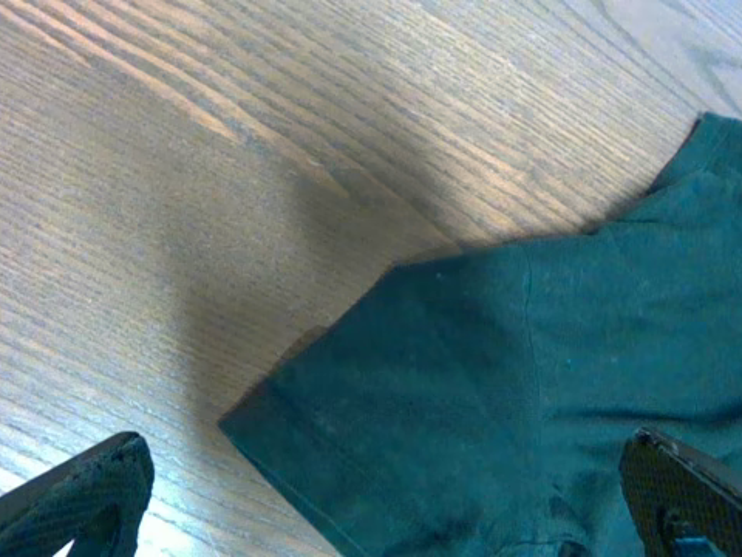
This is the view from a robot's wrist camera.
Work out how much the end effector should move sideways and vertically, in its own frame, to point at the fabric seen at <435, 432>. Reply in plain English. In gripper coordinates, pointing the fingers straight at the fabric seen at <435, 432> calls for a shift of 0.023 m to the right and 0.103 m down.
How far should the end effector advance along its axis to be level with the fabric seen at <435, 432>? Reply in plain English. In the pointing direction, the distance still to close between the jaws and the fabric seen at <435, 432> is 0.117 m.
